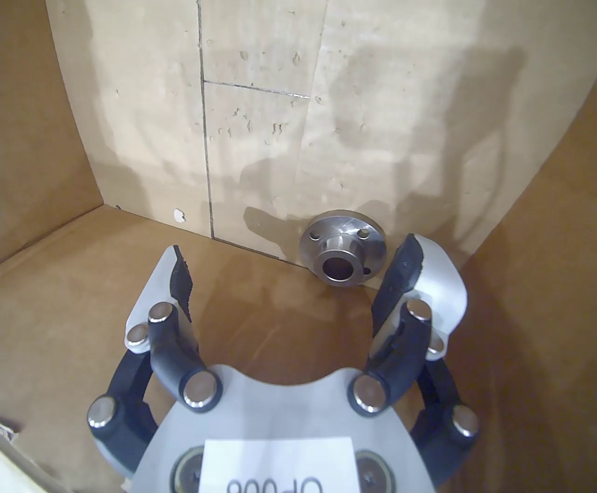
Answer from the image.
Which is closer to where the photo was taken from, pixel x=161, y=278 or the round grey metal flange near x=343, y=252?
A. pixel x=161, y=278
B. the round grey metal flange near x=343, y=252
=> A
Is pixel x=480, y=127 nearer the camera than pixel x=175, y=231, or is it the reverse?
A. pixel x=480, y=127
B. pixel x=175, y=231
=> A
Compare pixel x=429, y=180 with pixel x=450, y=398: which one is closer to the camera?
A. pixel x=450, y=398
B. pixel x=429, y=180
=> A
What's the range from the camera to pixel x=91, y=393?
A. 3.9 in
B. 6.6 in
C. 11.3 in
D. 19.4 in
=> A
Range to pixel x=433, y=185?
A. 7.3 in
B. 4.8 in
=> B
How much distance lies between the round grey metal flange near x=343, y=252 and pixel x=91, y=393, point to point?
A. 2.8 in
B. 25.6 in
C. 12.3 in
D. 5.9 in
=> D
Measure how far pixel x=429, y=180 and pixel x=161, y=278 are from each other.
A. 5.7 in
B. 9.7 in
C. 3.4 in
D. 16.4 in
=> A
